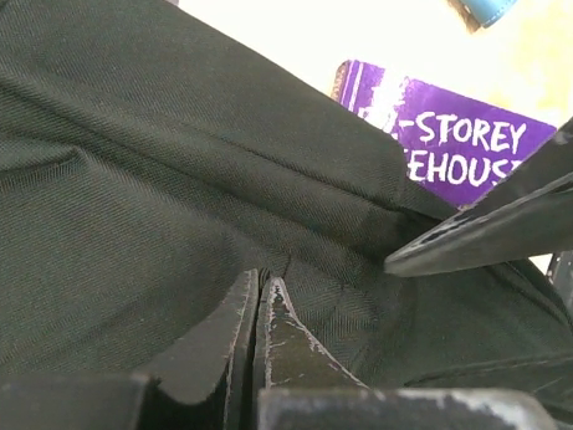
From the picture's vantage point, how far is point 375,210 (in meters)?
0.198

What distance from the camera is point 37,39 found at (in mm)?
174

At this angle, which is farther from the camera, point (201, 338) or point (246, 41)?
point (246, 41)

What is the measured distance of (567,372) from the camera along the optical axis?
4.69 inches

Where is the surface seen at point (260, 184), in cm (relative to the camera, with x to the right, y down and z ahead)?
(-1.0, -1.2, 18.7)

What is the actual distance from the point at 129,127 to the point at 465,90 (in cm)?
21.1

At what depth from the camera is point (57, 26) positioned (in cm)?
17.8

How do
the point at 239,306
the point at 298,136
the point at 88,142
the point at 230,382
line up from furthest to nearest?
the point at 298,136 > the point at 88,142 > the point at 239,306 > the point at 230,382

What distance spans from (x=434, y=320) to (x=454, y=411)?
0.194 m

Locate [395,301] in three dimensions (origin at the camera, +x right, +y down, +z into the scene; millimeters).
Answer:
(47, 37, 209)

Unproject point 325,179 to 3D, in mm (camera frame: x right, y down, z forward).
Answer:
(15, -14, 193)

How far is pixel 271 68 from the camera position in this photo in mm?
202

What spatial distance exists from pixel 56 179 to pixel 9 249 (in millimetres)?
29

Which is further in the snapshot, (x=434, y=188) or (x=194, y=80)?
(x=434, y=188)

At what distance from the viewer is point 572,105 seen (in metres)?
0.314

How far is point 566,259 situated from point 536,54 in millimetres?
134

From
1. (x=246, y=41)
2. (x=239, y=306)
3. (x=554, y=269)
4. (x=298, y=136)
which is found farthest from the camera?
(x=554, y=269)

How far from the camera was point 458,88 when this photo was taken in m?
0.294

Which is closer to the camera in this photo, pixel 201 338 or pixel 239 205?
pixel 201 338

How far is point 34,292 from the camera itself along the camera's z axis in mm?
171

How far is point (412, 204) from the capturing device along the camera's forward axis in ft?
0.663

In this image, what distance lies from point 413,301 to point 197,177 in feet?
0.354

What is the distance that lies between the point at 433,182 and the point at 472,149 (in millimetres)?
31
